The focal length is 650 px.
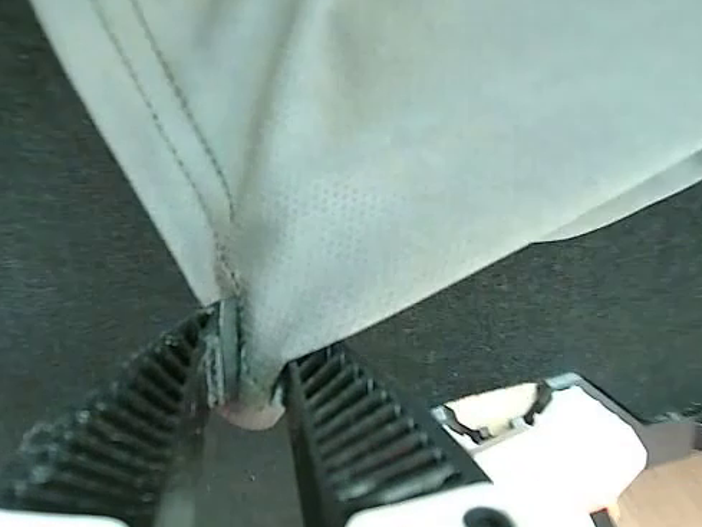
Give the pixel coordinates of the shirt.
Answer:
[435, 109]

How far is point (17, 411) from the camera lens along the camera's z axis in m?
0.214

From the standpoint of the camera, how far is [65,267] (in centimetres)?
18.6

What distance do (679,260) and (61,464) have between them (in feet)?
0.678

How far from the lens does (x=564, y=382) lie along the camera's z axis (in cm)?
25.6

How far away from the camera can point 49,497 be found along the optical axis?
0.084 meters

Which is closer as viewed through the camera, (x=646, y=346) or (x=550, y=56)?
(x=550, y=56)

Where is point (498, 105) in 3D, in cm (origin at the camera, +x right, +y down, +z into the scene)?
(3.7, -4.0, 16.6)

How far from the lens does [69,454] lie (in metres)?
0.091

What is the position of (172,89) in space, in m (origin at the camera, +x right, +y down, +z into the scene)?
(-0.042, -0.041, 0.149)

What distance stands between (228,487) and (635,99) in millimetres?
194

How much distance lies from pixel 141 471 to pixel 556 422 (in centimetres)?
20.6

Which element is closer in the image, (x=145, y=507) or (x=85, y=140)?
(x=145, y=507)

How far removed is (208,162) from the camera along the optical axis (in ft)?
0.493

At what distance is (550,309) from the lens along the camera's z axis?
9.18 inches

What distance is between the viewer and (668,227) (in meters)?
0.219

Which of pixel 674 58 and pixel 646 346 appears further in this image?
pixel 646 346

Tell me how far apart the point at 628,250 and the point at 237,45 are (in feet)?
0.481
